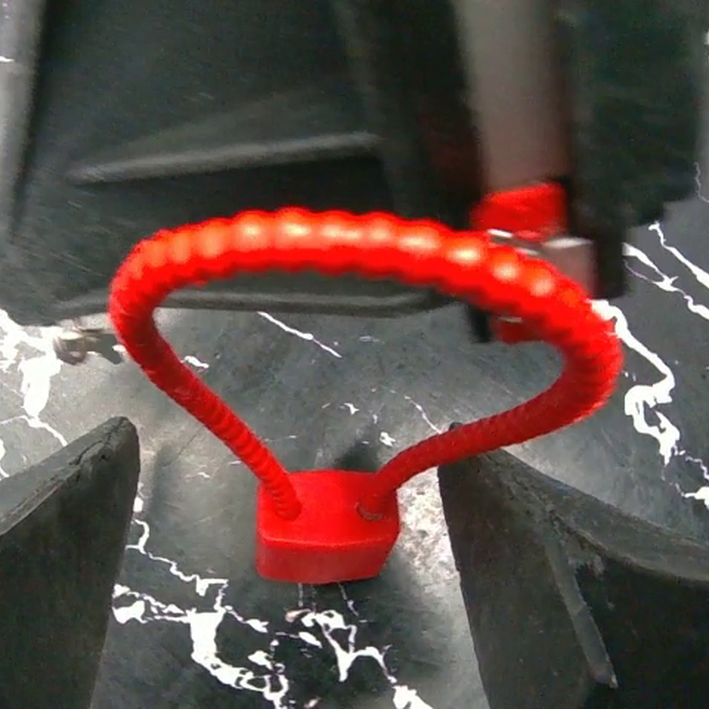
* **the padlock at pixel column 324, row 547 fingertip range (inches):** 1.1
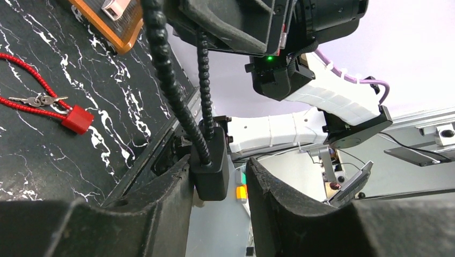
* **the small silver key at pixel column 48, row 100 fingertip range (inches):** 11.6
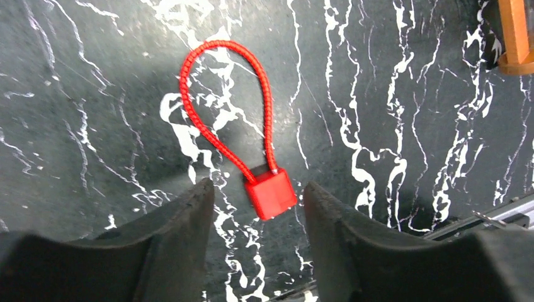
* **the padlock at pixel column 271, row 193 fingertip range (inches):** 2.5
